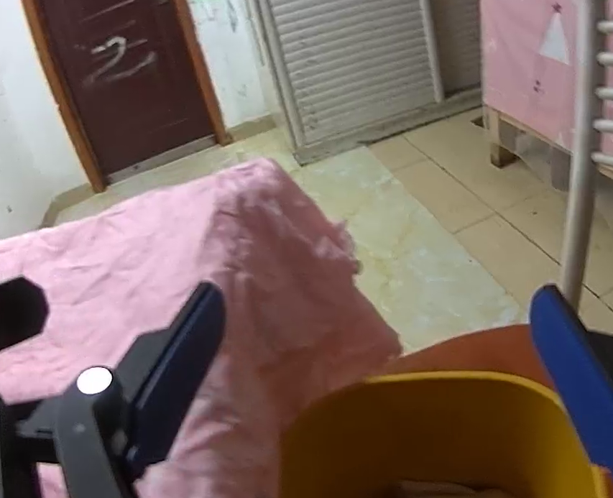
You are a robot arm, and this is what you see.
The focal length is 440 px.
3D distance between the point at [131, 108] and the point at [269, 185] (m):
2.3
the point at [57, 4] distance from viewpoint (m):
1.9
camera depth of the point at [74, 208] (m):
2.4
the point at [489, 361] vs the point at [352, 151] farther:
point at [352, 151]
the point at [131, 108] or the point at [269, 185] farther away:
point at [131, 108]
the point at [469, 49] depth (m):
1.9
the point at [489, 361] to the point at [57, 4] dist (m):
2.5
